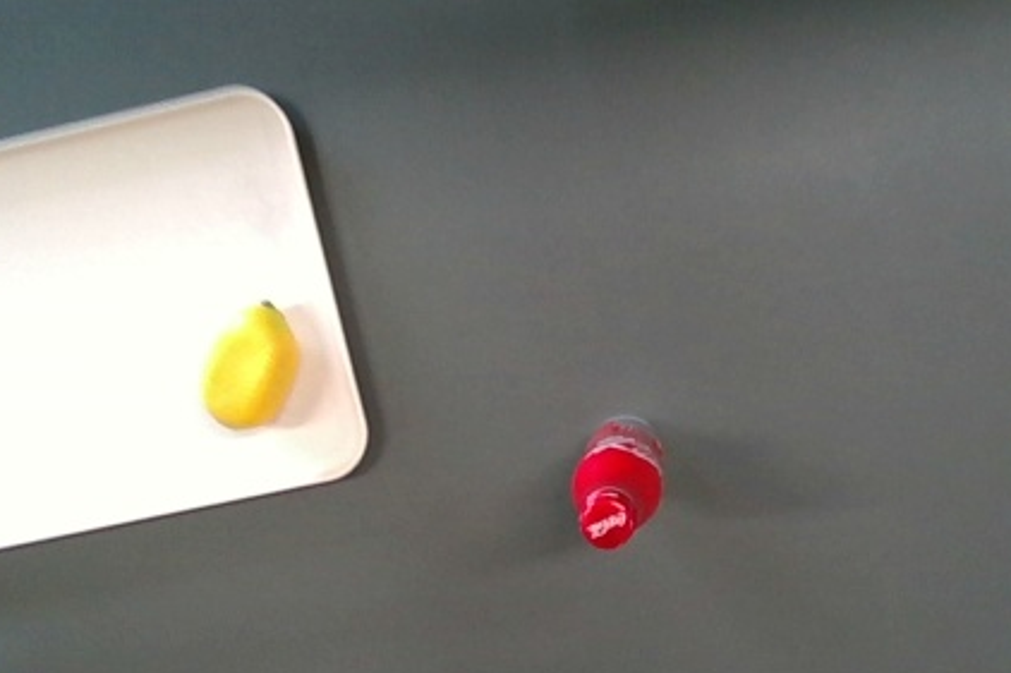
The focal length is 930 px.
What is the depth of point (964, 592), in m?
0.635
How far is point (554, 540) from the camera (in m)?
0.633
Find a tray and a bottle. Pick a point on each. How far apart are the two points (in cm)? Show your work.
Tray: pixel (53, 276), depth ≈ 60.9 cm
Bottle: pixel (616, 480), depth ≈ 47.6 cm
Difference in the image plane ≈ 39.7 cm
Depth difference = 60.9 - 47.6 = 13.3 cm
Straight-line distance = √(difference in the image plane² + depth difference²) = √(39.7² + 13.3²) = 41.9 cm
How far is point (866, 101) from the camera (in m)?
0.586
